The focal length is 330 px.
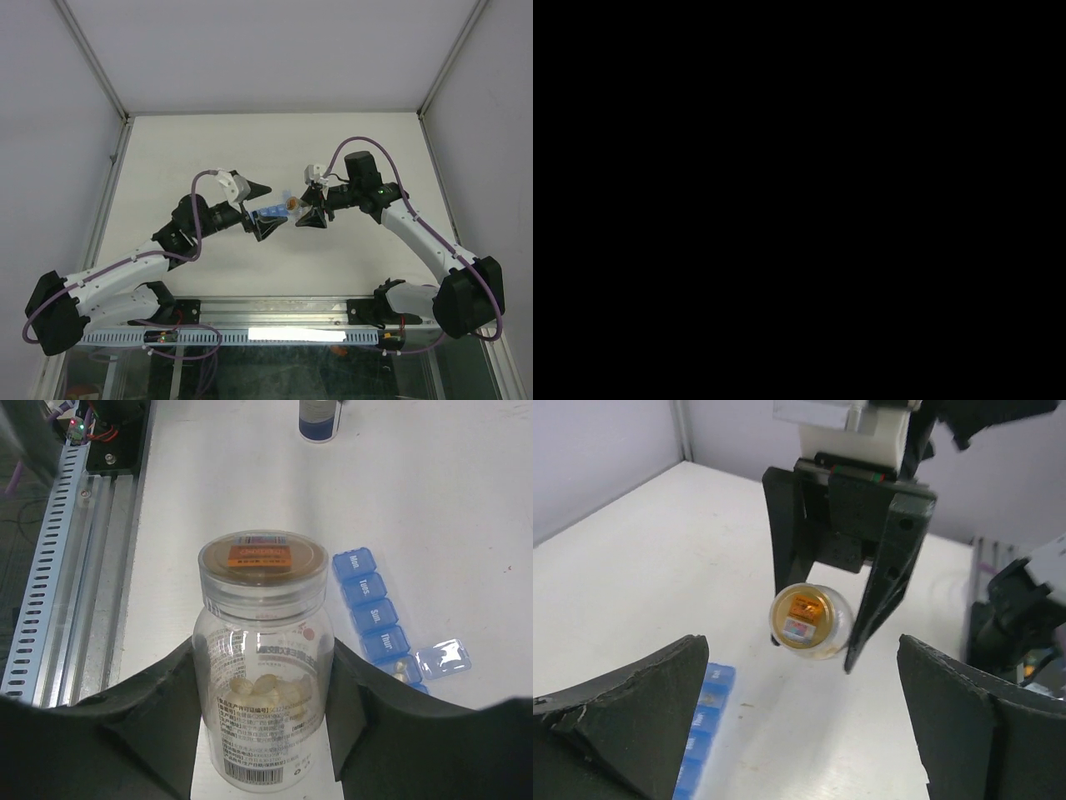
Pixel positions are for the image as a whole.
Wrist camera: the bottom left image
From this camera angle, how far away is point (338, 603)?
338 millimetres

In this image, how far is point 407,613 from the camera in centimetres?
32.9

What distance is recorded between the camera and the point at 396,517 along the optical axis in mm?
366

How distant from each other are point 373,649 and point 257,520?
0.19 m

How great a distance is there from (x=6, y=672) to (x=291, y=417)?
0.45m

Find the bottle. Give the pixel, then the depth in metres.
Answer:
[262, 667], 0.096 metres

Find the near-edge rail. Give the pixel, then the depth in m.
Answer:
(58, 567), 0.376 m

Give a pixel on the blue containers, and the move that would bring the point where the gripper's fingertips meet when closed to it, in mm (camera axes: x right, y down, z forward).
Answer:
(372, 613), offset (102, -8, 160)

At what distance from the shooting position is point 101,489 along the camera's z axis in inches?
16.12

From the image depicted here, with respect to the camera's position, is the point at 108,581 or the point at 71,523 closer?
the point at 108,581

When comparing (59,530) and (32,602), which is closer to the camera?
(32,602)

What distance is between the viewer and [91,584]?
0.37 meters

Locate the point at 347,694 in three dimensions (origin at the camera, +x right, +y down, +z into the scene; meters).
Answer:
(0.024, 0.028, 0.100)

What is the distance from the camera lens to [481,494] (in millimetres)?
368

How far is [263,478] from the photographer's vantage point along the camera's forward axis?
39.6 centimetres

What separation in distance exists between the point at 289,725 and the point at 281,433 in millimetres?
406

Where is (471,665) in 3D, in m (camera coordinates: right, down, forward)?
(0.189, 0.059, 0.299)

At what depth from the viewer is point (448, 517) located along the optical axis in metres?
0.36

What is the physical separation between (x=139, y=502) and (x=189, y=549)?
3.82 inches

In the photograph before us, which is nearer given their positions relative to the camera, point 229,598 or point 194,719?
point 229,598
